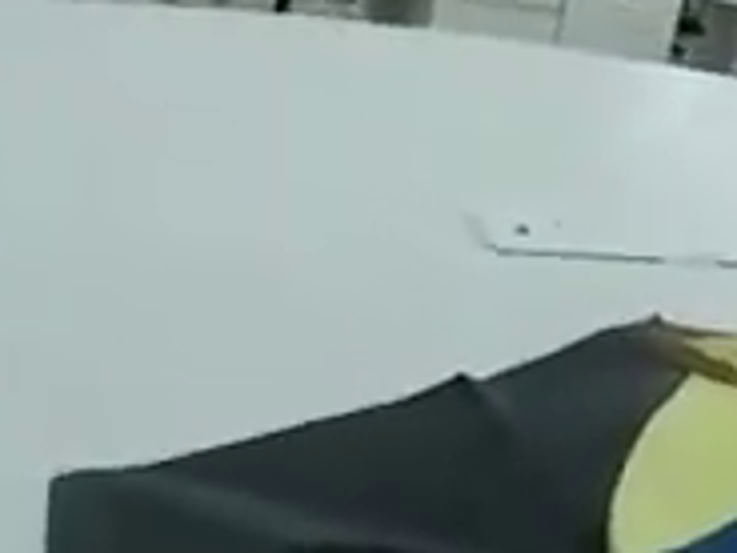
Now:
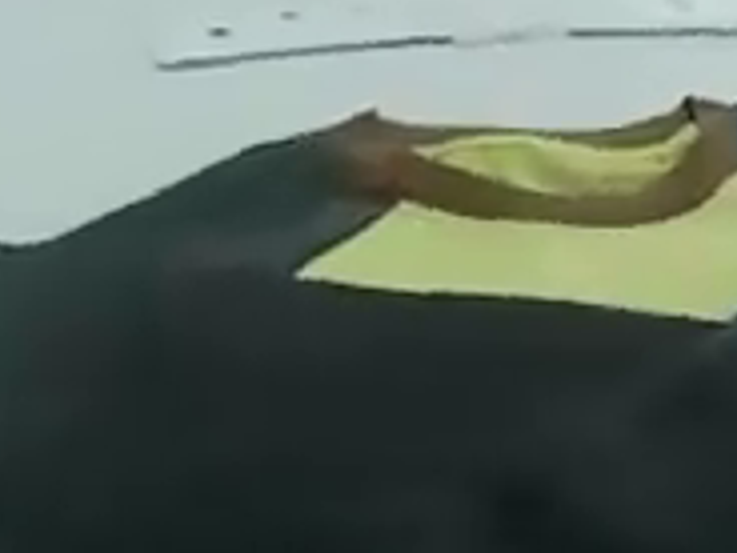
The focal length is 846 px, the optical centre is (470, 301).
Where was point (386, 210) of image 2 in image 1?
[684, 378]
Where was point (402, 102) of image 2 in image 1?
[654, 305]
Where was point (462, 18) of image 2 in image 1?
[659, 241]
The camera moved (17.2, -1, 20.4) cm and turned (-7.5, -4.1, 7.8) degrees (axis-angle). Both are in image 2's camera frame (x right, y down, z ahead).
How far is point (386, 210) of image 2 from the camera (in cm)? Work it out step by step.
Same point in image 1: (684, 378)
Lens distortion: small
Corrected for the turn = (684, 378) rotated by (7.5, 4.1, -7.8) degrees = (750, 233)
Disparity in x = 750 - 386 = 364 px
Pixels from centre = 750 - 470 = 280 px
Depth = (focal length * move right - pixels from centre * move ahead) / disparity = (846 * 17.2 - 280 * 20.4) / 364 = (14551.2 - 5712) / 364 = 8839.2 / 364 = 24.3 cm
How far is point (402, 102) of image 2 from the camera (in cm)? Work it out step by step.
Same point in image 1: (654, 305)
Lens distortion: small
Corrected for the turn = (654, 305) rotated by (7.5, 4.1, -7.8) degrees = (712, 163)
Disparity in x = 712 - 402 = 310 px
Pixels from centre = 712 - 470 = 242 px
Depth = (focal length * move right - pixels from centre * move ahead) / disparity = (846 * 17.2 - 242 * 20.4) / 310 = (14551.2 - 4936.8) / 310 = 9614.4 / 310 = 31.0 cm
